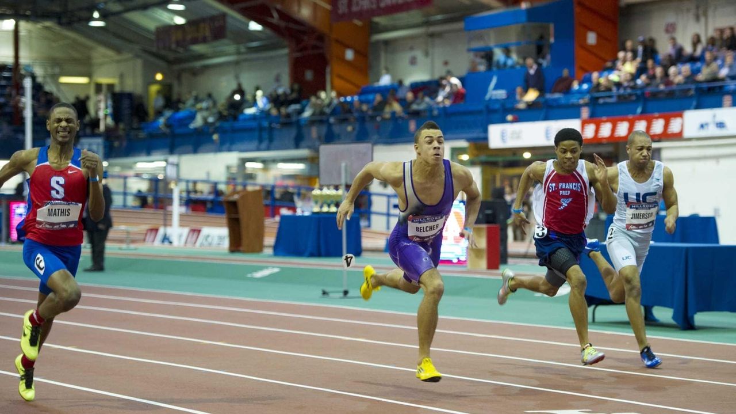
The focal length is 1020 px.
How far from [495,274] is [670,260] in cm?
569

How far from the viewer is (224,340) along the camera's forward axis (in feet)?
37.2

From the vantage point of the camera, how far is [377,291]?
1792cm

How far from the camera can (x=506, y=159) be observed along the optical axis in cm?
3191

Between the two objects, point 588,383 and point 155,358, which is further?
point 155,358

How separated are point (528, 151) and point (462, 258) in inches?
496

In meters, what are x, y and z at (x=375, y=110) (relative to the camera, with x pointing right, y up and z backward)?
(0.24, 3.25, -34.41)

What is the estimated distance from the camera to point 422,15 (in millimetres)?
40188

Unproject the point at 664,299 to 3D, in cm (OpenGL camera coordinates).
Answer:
(354, -110, -1212)

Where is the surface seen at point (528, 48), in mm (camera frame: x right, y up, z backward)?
(5285, 5237, -33531)

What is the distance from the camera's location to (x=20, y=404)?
727 centimetres

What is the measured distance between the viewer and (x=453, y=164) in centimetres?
852

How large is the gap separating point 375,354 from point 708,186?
18.0m

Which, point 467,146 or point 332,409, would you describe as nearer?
point 332,409

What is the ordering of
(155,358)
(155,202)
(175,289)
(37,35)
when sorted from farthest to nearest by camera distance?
(37,35)
(155,202)
(175,289)
(155,358)

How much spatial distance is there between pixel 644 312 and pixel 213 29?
102ft

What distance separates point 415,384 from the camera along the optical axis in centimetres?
823

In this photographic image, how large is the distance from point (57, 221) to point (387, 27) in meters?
35.3

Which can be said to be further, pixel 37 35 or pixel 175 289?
pixel 37 35

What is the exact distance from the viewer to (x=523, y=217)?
980 centimetres

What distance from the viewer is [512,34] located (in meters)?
33.7

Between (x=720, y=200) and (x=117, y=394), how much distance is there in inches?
828

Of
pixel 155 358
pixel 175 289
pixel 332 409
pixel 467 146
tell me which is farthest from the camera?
pixel 467 146
